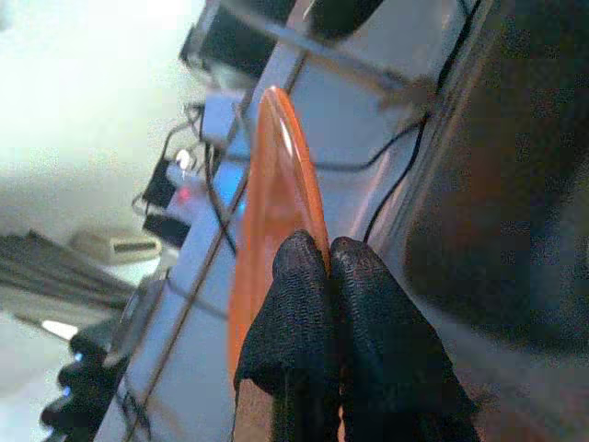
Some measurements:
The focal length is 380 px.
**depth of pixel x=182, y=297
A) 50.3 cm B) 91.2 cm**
A

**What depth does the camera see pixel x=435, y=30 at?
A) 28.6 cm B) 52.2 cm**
B

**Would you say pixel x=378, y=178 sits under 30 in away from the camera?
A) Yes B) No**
A

